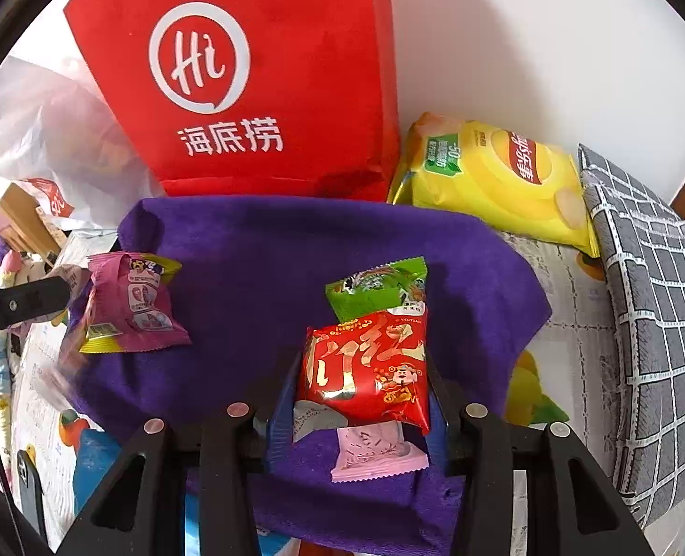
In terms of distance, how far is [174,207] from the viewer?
23.7cm

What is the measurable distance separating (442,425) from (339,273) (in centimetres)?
14.3

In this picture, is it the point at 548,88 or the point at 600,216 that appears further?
the point at 548,88

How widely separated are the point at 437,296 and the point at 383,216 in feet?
0.210

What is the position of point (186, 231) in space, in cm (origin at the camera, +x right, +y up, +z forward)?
(-15.1, 4.5, 24.8)

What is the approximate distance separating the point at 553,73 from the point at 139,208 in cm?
43.4

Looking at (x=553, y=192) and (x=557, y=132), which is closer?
(x=553, y=192)

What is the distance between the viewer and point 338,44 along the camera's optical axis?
0.106 m

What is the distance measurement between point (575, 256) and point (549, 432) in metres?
0.200

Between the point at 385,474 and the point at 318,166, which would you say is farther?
the point at 318,166

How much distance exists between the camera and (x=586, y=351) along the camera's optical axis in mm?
149

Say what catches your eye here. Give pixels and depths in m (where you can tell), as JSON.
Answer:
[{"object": "red paper bag", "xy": [258, 79], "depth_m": 0.131}, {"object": "grey checked cloth", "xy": [657, 290]}, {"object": "green packet", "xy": [375, 285], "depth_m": 0.157}, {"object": "purple cloth", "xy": [277, 262], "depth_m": 0.218}, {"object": "yellow chip bag", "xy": [498, 182], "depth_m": 0.185}, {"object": "small pink candy", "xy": [375, 451], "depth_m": 0.120}]

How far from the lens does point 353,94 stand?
13.1 centimetres

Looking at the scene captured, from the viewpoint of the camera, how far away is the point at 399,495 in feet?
0.403

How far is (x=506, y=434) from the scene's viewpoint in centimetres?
6.0

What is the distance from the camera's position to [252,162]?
7.58 inches

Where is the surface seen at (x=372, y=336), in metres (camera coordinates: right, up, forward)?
(0.011, -0.021, 0.102)

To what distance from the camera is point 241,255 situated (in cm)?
22.7
